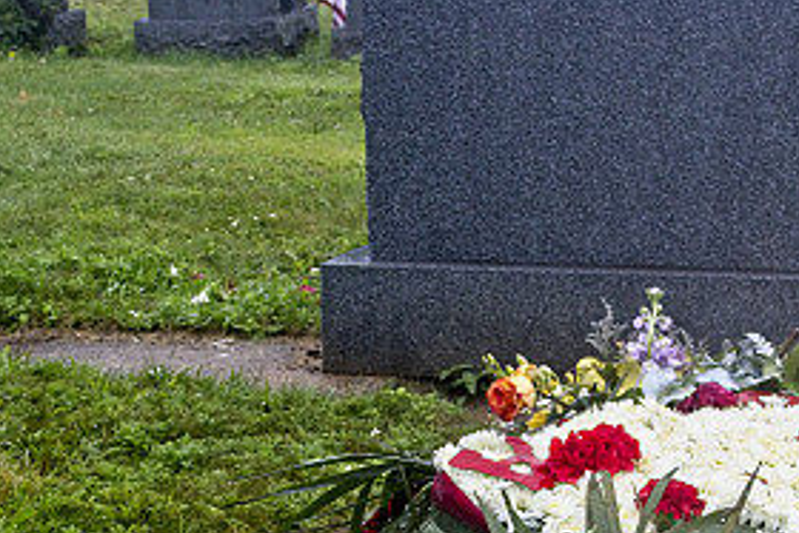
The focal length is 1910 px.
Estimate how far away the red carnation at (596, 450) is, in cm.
334.2
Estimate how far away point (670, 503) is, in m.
3.100
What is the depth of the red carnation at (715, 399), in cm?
391.1
